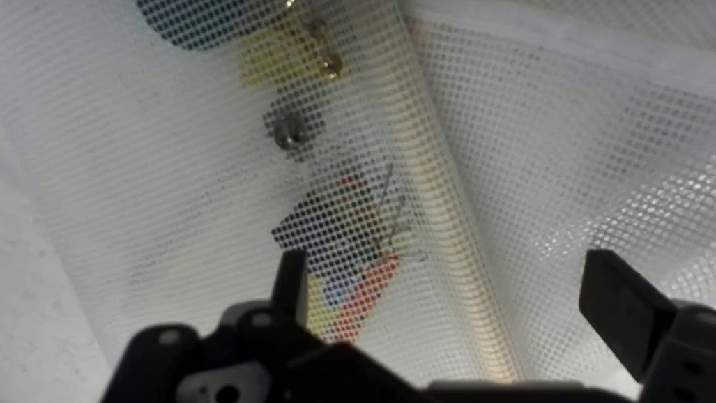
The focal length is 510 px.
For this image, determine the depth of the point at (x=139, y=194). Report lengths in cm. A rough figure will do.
24 centimeters
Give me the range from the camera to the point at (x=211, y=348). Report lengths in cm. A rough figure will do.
11 centimeters
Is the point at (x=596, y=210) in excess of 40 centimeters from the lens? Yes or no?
No
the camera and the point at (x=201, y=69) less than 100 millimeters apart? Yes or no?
No
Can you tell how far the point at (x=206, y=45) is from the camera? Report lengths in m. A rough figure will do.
0.18 meters
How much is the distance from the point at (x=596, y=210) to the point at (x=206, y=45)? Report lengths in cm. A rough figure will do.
14 centimeters
